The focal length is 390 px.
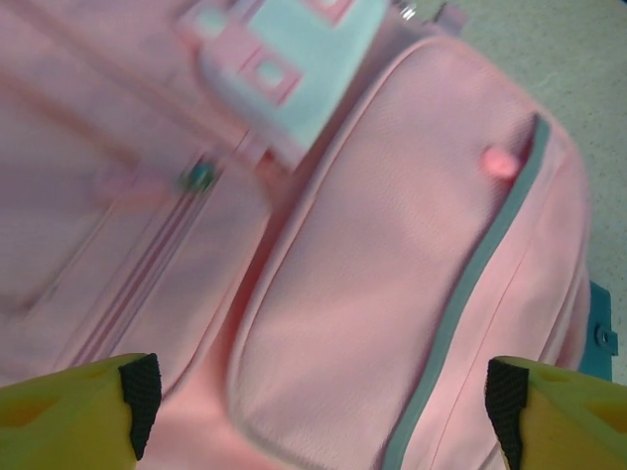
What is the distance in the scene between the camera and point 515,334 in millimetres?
201

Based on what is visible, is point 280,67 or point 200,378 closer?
point 200,378

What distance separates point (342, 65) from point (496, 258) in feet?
0.41

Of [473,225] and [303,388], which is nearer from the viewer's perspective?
[303,388]

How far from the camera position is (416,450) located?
0.581 ft

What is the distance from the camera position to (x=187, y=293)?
154mm

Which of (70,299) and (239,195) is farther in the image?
(239,195)

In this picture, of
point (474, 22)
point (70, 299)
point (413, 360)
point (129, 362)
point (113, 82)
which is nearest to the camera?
point (129, 362)

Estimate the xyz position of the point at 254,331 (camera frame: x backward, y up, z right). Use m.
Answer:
(-0.159, -0.040, -0.024)

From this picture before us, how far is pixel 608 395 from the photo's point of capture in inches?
2.73

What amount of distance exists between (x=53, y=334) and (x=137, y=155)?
0.07 meters

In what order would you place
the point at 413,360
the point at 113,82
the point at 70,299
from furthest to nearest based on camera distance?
the point at 413,360, the point at 113,82, the point at 70,299

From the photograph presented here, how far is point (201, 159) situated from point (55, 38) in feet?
0.25

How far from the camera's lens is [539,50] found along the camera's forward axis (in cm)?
44.1

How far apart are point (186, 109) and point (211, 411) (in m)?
0.13

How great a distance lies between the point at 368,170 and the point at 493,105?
0.277 ft

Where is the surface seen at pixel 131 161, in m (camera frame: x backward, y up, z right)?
(-0.156, 0.030, -0.074)

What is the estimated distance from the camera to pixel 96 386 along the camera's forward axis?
0.07 metres

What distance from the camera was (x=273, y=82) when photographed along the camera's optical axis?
180 mm

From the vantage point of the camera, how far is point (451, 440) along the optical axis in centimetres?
18.5

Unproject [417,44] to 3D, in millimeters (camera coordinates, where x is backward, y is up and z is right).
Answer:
(-195, 97, 53)

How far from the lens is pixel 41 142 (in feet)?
0.48

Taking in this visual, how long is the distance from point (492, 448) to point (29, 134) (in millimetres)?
252
